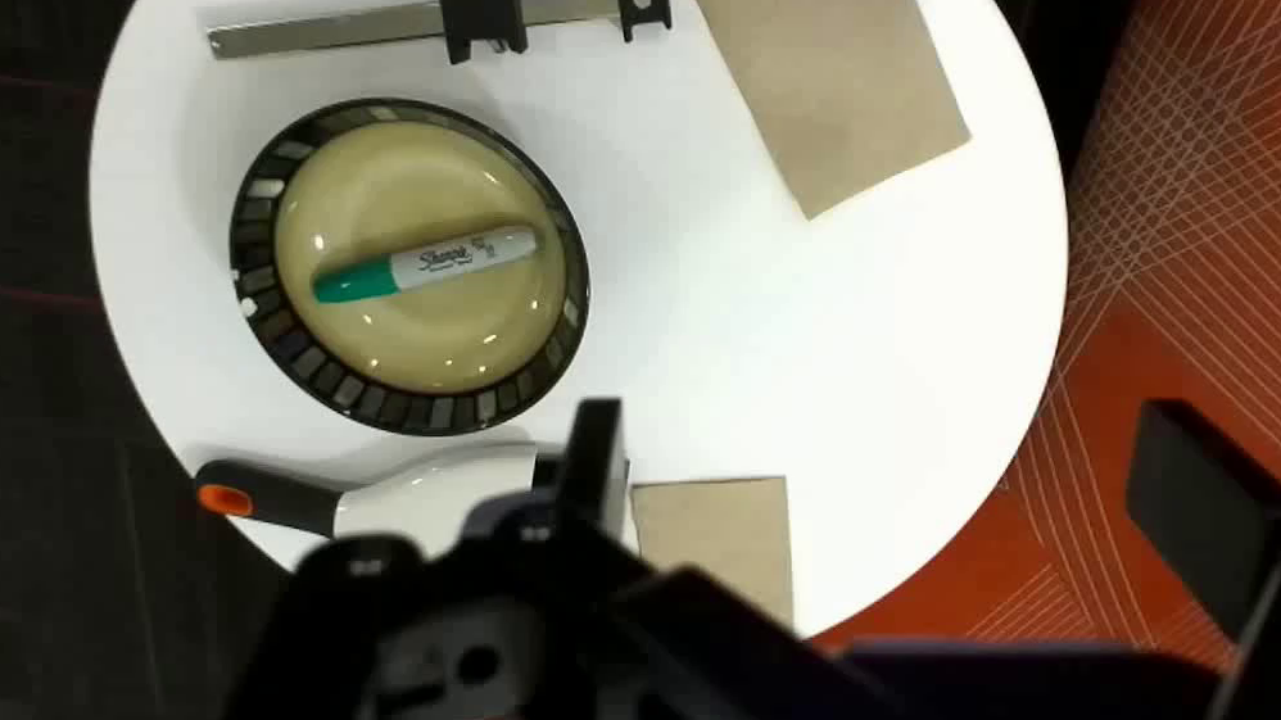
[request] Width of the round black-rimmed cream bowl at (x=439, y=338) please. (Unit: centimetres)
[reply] about 19.6 centimeters
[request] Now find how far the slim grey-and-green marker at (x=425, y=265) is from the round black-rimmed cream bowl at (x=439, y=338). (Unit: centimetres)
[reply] about 5.9 centimeters
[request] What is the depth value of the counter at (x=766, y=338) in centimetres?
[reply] about 61.0 centimeters
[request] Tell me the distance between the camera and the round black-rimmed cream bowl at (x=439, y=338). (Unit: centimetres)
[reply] about 59.3 centimeters
